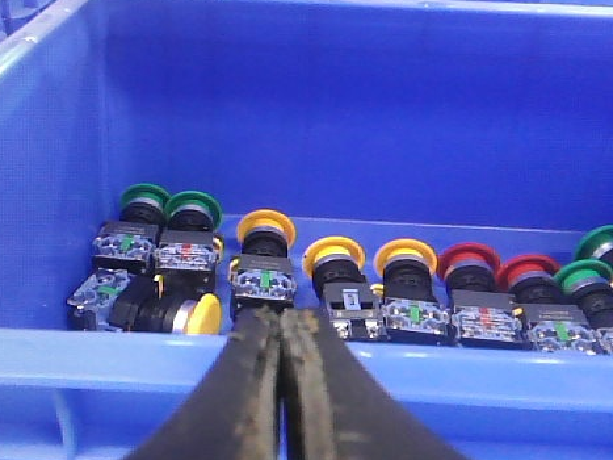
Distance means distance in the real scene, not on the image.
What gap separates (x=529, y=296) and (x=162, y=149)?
0.250 metres

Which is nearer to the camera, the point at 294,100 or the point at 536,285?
the point at 536,285

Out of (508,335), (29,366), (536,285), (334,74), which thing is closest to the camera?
(29,366)

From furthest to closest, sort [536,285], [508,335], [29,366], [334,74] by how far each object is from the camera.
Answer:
[334,74], [536,285], [508,335], [29,366]

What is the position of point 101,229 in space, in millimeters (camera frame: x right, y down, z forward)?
(-127, 0, 397)

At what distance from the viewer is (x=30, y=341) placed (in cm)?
13.7

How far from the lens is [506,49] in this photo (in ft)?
1.341

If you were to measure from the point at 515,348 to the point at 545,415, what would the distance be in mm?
207

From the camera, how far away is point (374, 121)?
0.430m

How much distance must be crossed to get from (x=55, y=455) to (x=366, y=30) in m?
0.316

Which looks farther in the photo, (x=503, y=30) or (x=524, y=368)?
(x=503, y=30)

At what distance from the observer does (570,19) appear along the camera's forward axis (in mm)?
401

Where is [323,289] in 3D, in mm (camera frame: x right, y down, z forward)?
(10, 34, 367)

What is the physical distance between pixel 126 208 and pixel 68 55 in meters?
0.110

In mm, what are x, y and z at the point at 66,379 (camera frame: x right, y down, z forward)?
(-49, 30, 131)

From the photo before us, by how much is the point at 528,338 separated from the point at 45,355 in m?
0.281

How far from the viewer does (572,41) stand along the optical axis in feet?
1.341

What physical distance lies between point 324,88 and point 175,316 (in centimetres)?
17.8

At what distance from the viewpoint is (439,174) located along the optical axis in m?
0.453

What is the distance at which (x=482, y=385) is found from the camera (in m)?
0.140

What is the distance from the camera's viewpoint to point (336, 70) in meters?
0.411

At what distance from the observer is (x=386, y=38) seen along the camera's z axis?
15.79 inches

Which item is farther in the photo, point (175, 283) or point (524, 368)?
point (175, 283)
